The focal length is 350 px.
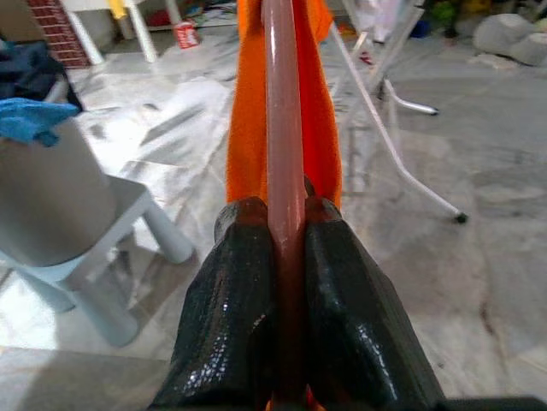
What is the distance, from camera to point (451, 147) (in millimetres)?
1158

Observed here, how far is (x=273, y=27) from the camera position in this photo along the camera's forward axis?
101 millimetres

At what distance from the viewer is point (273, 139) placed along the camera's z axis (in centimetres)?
8.6

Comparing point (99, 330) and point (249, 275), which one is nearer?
point (249, 275)

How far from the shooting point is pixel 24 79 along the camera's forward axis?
57.0 cm

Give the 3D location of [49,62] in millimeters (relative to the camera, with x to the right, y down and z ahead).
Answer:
(-391, -242, 607)

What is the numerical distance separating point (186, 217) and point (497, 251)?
878 mm

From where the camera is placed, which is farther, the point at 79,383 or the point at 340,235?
the point at 79,383

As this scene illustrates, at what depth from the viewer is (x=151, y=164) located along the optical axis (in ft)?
4.321

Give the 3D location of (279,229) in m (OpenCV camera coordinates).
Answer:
(0.001, 0.006, 0.073)

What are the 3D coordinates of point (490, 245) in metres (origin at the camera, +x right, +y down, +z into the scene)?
(0.563, 0.113, 0.897)

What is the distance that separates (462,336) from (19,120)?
0.925 m

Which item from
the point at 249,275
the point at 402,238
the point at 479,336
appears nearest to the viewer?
the point at 249,275

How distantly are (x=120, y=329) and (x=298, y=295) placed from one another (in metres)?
0.900

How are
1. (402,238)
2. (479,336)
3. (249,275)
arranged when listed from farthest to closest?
(402,238), (479,336), (249,275)

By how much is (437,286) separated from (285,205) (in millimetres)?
893

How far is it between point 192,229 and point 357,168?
0.570m

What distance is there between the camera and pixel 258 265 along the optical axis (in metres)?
0.063

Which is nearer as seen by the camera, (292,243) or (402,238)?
(292,243)

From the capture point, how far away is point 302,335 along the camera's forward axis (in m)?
0.065

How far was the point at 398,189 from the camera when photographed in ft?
3.499

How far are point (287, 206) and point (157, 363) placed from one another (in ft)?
2.920

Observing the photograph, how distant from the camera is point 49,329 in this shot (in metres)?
0.917
